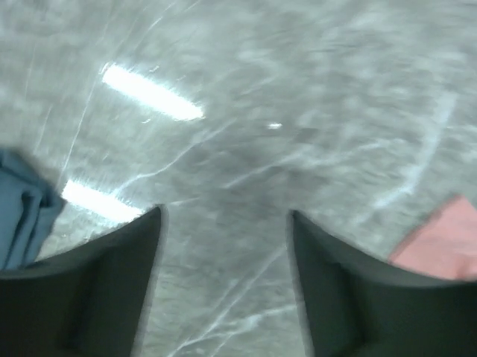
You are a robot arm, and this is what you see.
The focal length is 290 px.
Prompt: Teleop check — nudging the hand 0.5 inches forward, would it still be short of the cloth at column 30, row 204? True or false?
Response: True.

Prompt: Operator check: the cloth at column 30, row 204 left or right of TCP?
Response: Left.

